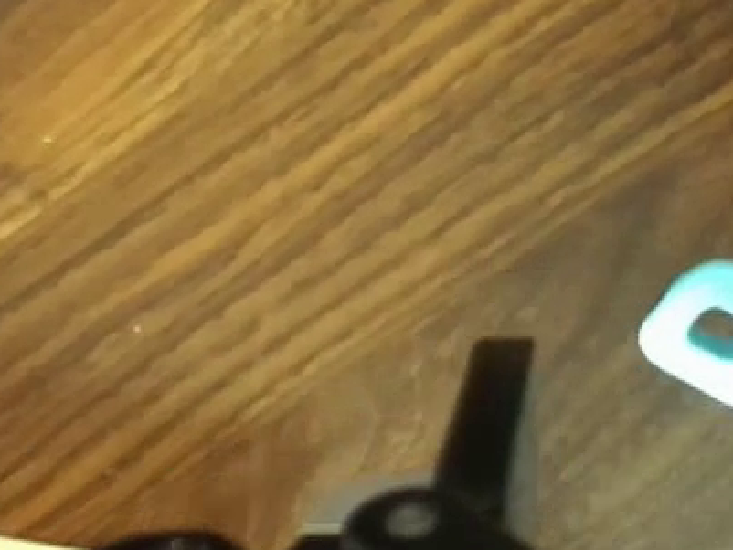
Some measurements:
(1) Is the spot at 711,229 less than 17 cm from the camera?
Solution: no
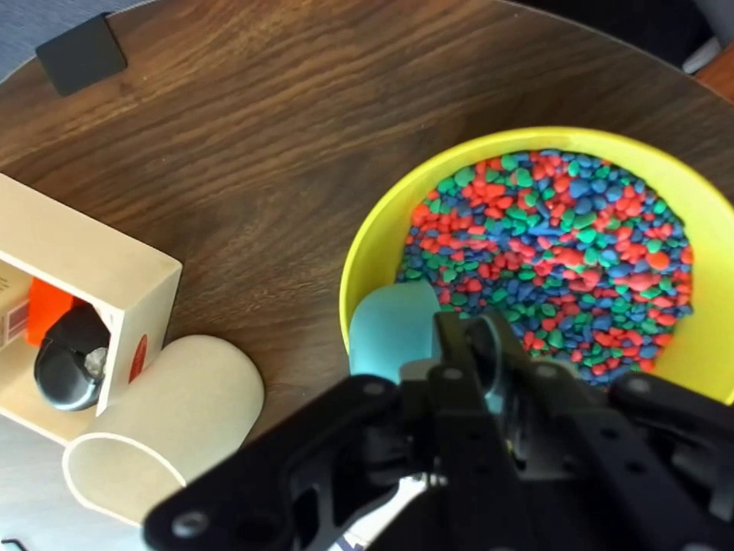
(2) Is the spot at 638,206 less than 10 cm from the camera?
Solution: no
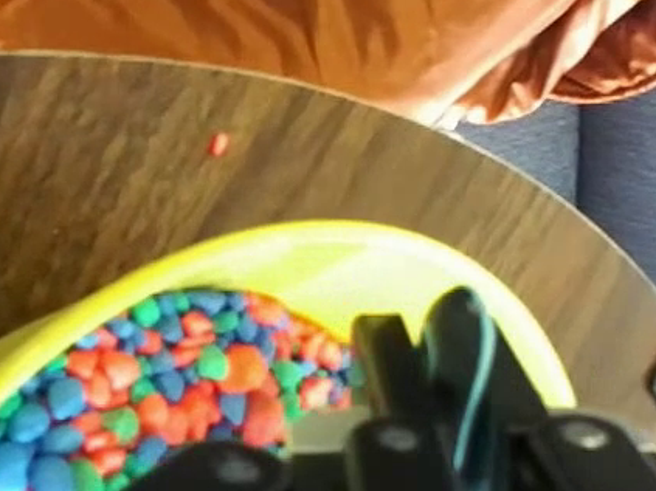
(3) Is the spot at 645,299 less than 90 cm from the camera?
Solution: yes
